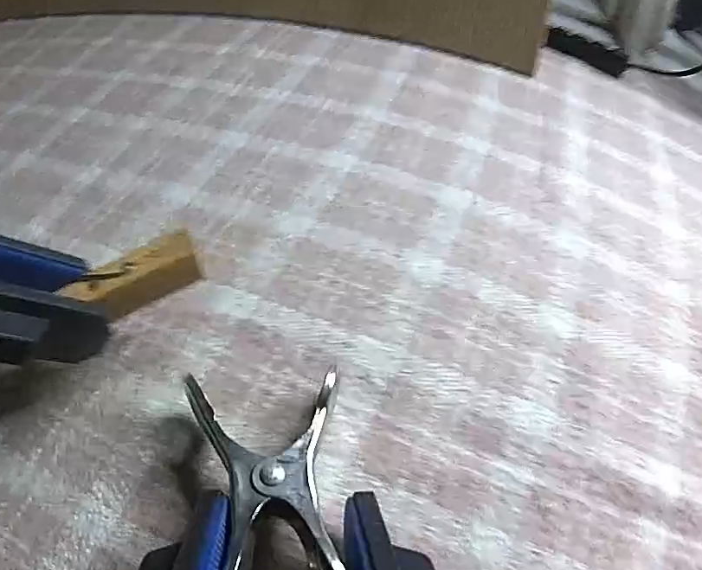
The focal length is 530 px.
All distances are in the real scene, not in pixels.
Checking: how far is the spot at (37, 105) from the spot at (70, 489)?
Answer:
227 mm
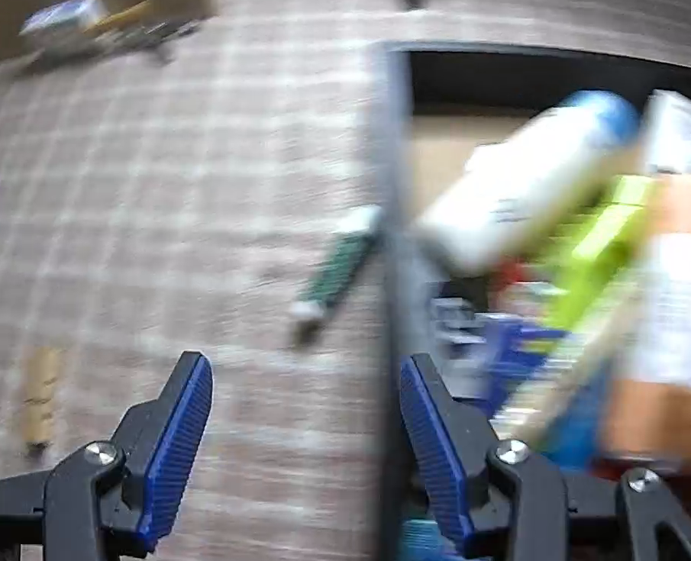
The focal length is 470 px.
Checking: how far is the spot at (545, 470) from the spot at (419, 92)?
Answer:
262 mm
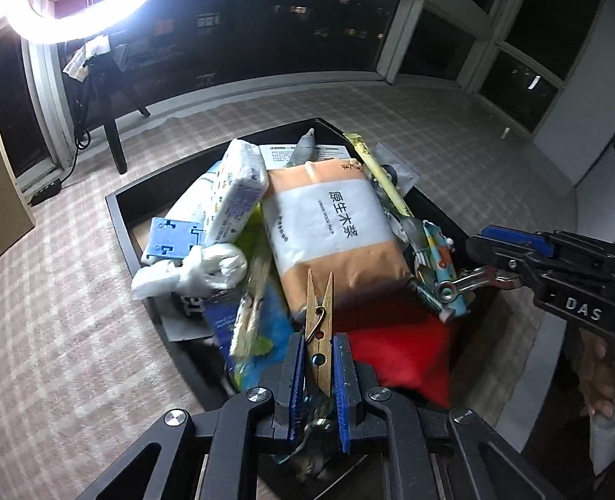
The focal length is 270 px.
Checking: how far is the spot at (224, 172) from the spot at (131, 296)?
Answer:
167 mm
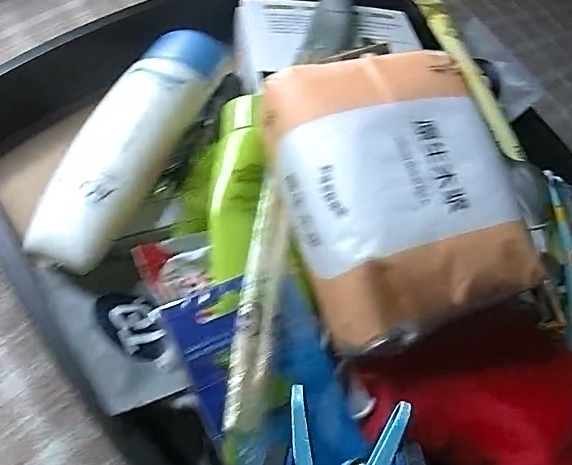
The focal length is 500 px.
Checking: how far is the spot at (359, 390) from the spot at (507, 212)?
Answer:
96 mm
